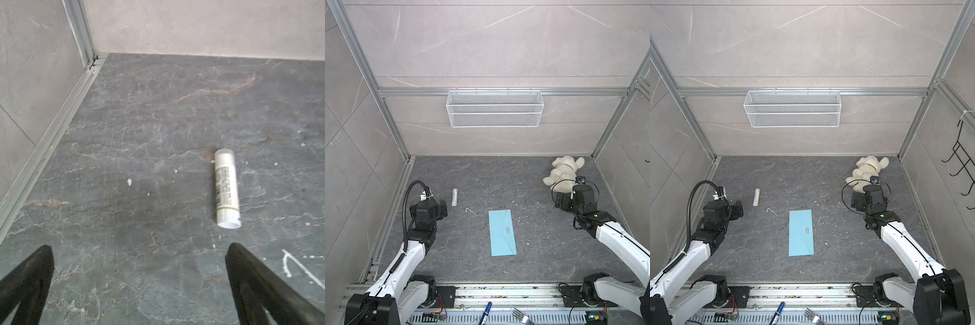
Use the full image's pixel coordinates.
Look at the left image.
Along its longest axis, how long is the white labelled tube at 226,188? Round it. 4 inches
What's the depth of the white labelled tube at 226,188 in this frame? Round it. 9 inches
